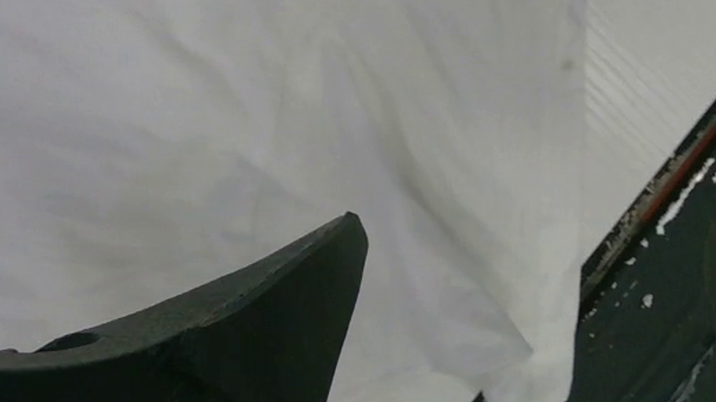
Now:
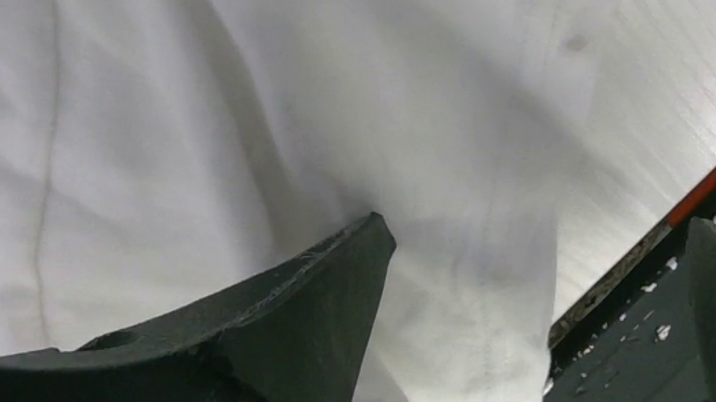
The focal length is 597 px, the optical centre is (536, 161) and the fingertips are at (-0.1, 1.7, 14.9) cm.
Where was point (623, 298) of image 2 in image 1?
[614, 270]
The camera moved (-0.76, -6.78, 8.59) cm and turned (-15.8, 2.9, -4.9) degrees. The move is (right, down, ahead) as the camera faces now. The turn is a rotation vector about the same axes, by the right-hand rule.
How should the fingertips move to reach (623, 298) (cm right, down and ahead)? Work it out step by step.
Match in image 1: (614, 270)
Lens distortion: small
With the camera's turn undone = (614, 270) rotated by (15.8, -2.9, 4.9) degrees = (580, 109)
Parallax in y = 109 - 298 = -189 px
Pixels from centre = 109 - 161 = -52 px
Depth = (focal length * move down - pixels from centre * move ahead) / parallax = (597 * (-6.78) - (-52) * 8.59) / (-189) = (-4047.66 - (-446.68)) / (-189) = -3600.98 / (-189) = 19.1 cm
Right of the camera = (x - centre x) * depth / focal length = (623 - 536) * 19.1 / 597 = 2.8 cm
Down from the camera = (y - centre y) * depth / focal length = (298 - 161) * 19.1 / 597 = 4.4 cm
Offset = (right, down, depth) - fingertips = (2.8, 4.4, 19.1) - (-0.1, 1.7, 14.9) = (2.9, 2.7, 4.2) cm
If I closed now, would that point be between the fingertips? no
